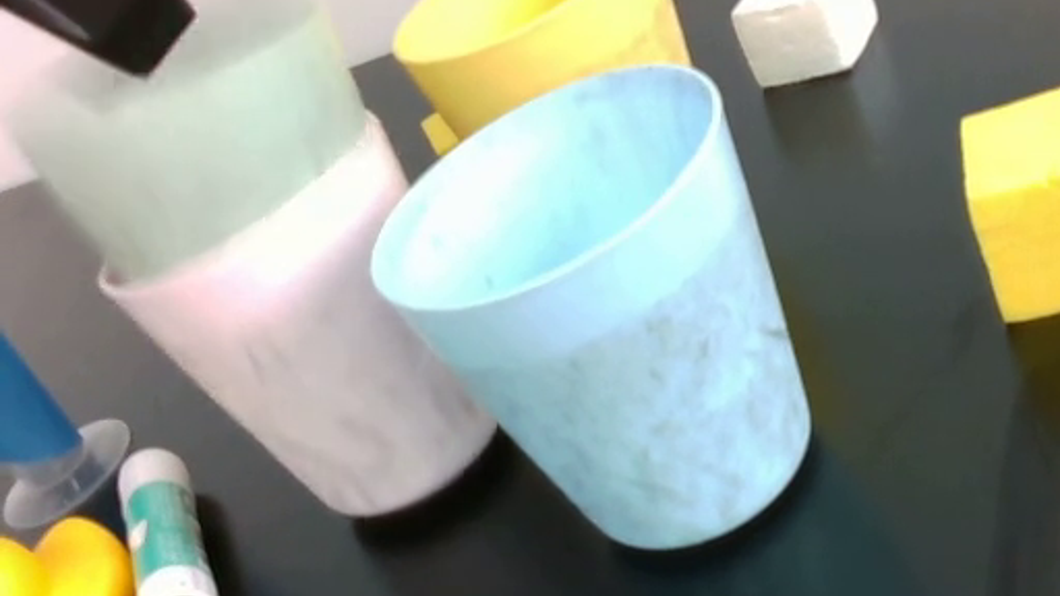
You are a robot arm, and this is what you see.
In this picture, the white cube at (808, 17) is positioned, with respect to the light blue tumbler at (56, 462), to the right.
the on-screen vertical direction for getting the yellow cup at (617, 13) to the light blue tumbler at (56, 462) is down
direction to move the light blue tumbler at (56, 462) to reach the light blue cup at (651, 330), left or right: right
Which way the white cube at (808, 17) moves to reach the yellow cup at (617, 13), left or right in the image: left.
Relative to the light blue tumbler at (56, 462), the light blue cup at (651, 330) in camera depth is closer.
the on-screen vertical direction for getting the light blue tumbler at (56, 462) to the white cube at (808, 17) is up
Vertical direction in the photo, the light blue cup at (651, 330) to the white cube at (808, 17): up.
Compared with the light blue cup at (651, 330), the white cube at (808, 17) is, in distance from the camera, farther.
